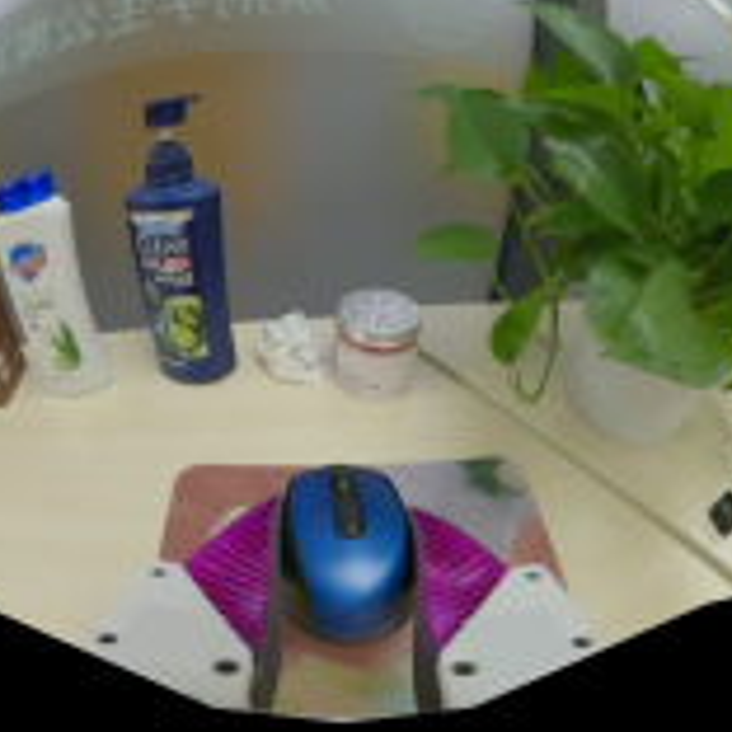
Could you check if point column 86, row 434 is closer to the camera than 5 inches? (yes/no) No
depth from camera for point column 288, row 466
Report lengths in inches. 11.1 inches
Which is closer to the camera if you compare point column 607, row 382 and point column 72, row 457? Point column 72, row 457
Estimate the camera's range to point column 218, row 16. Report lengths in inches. 11.3 inches
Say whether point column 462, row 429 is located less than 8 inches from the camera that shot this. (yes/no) No
